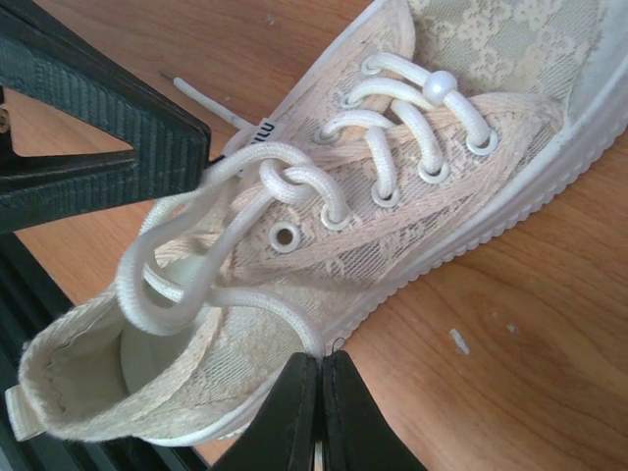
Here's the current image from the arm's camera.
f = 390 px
The spot at pixel <423, 43> or the spot at pixel <285, 213>, which one's closer? -> the spot at pixel <285, 213>
farther from camera: the spot at pixel <169, 184> or the spot at pixel <547, 292>? -> the spot at pixel <547, 292>
Report the depth value at the spot at pixel <503, 286>. (in cm) -> 14.7 centimetres
Give me the range from the camera to the spot at pixel <524, 390>. (in cm) -> 13.9 centimetres
Is the spot at pixel <554, 144> less than 6.4 centimetres away from where the picture was taken? -> no
The spot at pixel <503, 286> from the spot at pixel <524, 390>, distance in cm? -> 3.8 centimetres
